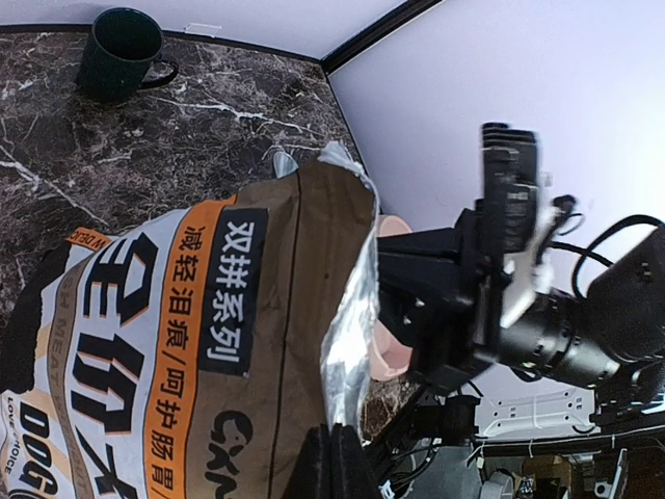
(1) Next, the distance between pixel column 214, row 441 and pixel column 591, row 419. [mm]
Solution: 504 millimetres
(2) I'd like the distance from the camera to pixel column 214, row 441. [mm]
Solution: 96 millimetres
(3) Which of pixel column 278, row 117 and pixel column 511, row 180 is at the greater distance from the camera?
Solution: Pixel column 278, row 117
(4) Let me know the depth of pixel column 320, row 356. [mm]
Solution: 92 millimetres
